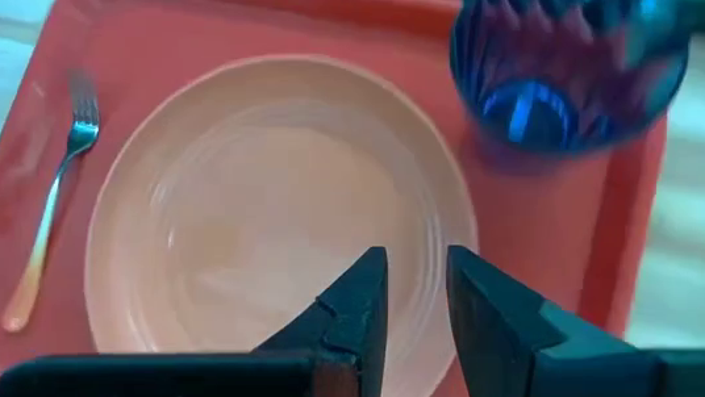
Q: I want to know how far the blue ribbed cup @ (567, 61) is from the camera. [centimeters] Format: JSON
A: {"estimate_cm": 22}
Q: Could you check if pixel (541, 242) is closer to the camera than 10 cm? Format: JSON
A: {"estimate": false}
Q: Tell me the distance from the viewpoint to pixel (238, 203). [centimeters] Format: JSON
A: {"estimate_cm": 31}
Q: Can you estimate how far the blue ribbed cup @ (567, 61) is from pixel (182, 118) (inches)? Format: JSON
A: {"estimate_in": 10}
